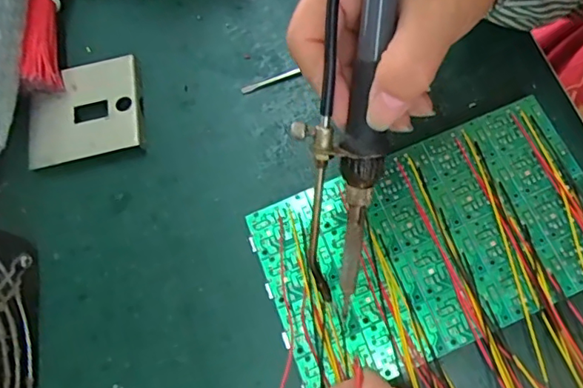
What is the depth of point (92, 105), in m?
0.317
